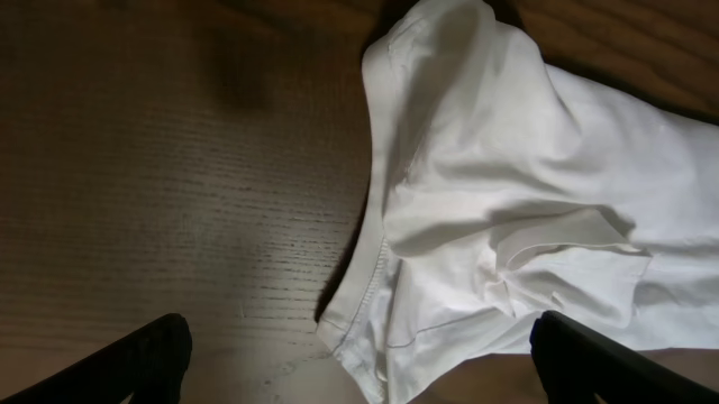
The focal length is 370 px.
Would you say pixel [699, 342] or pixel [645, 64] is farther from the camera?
Pixel [699, 342]

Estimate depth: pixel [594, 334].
3.1 inches

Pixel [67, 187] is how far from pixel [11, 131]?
1.2 inches

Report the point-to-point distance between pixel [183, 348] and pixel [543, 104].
7.6 inches

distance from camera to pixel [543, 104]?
7.5 inches

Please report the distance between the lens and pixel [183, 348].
3.7 inches

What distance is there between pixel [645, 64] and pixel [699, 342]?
10.1 inches

